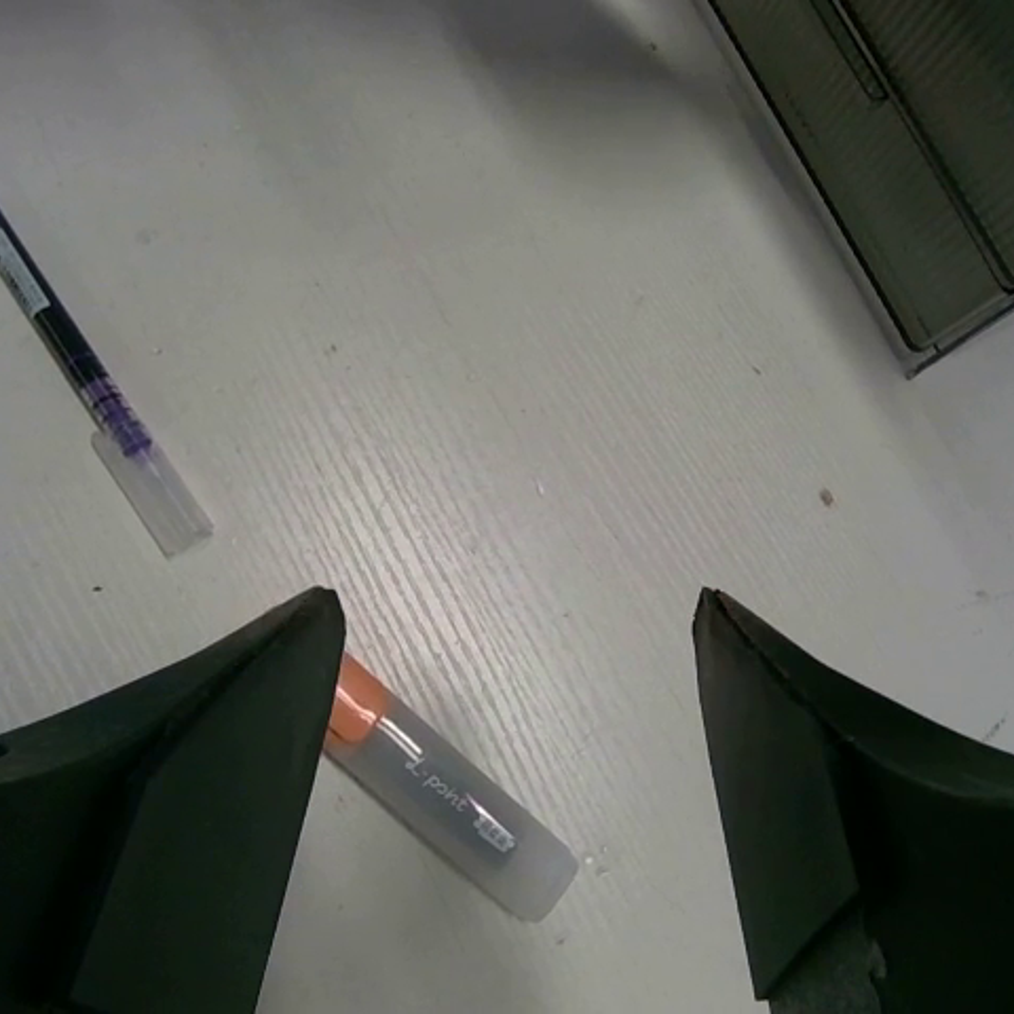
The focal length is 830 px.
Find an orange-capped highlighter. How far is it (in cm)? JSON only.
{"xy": [379, 740], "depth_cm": 23.1}
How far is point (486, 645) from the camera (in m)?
0.263
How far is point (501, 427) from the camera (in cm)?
28.5
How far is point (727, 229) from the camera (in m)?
0.337
